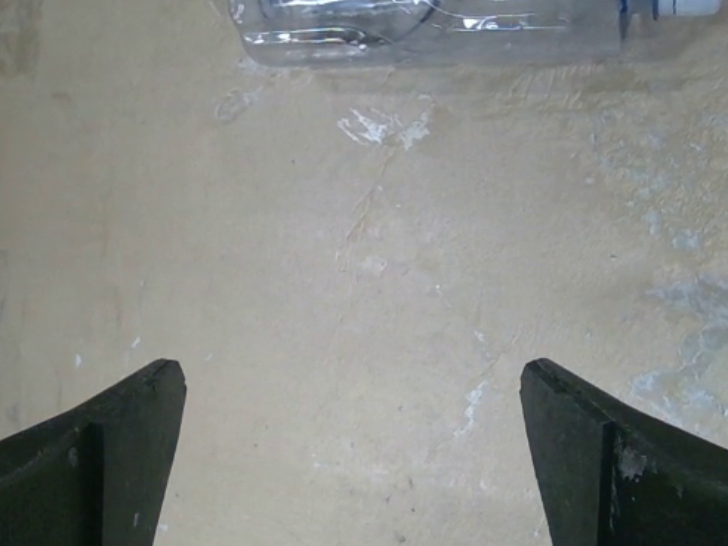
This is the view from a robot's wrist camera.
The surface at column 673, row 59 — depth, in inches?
The camera is 9.4 inches from the surface at column 673, row 59.
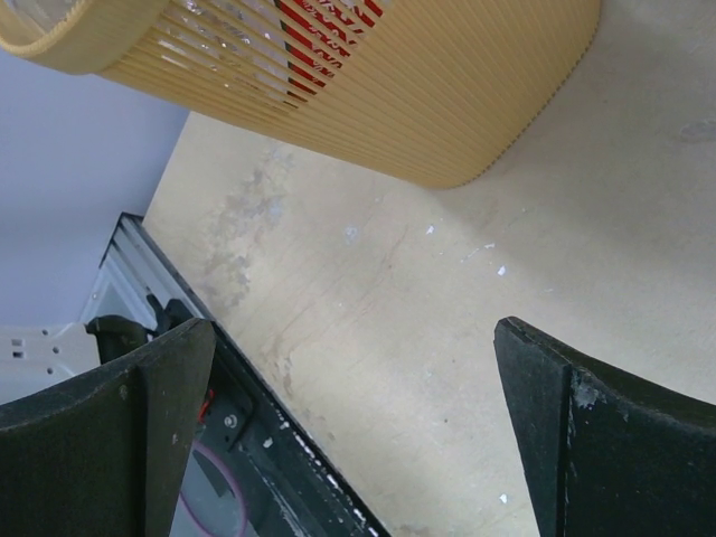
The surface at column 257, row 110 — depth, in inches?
The camera is 9.1 inches from the surface at column 257, row 110.
